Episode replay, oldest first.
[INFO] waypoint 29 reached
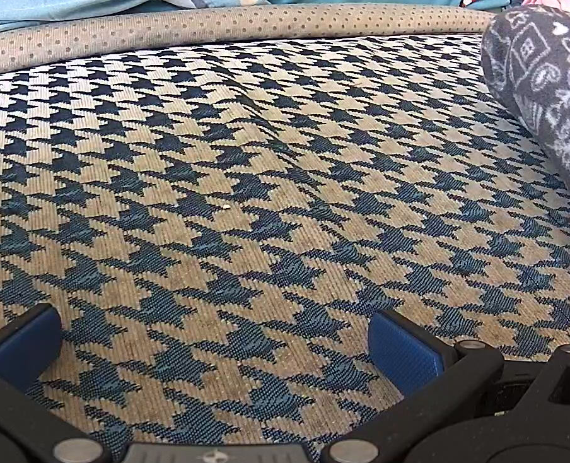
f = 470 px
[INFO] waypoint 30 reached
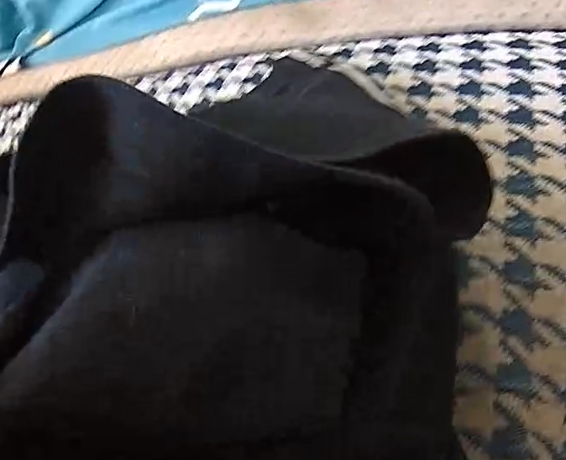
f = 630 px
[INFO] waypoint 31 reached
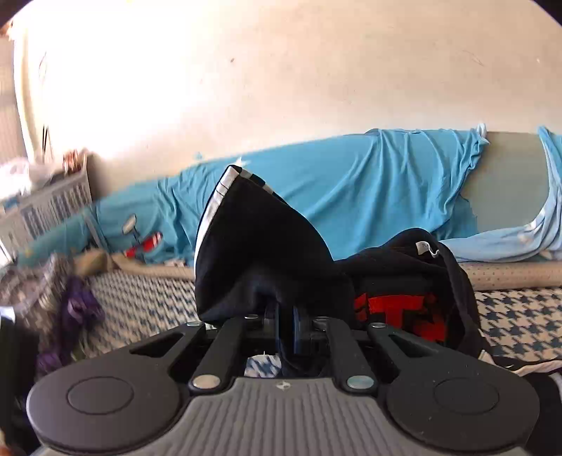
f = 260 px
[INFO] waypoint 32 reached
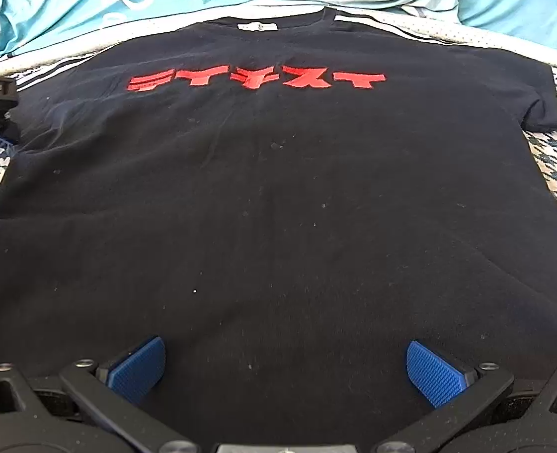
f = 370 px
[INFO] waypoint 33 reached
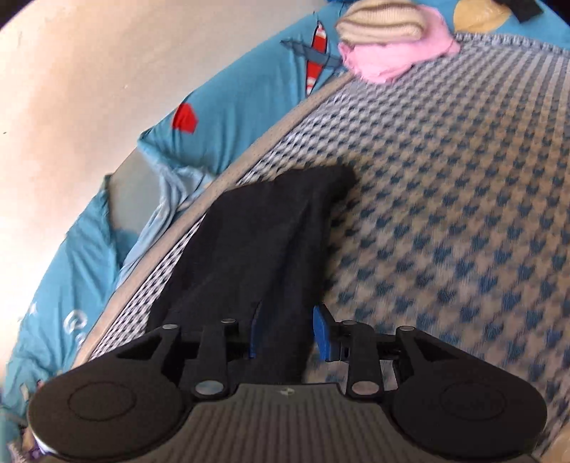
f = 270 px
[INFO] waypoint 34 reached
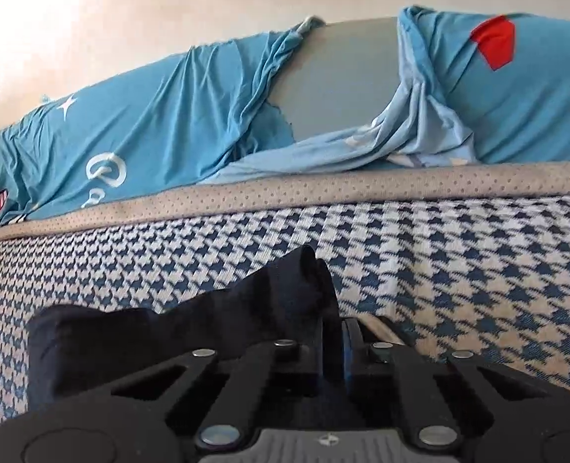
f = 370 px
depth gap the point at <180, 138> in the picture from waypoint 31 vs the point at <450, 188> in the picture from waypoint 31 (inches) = 9.5
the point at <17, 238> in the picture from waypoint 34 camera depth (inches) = 19.9
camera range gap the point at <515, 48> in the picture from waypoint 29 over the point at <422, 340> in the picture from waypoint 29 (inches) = 4.7
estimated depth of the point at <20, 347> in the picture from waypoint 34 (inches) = 11.0
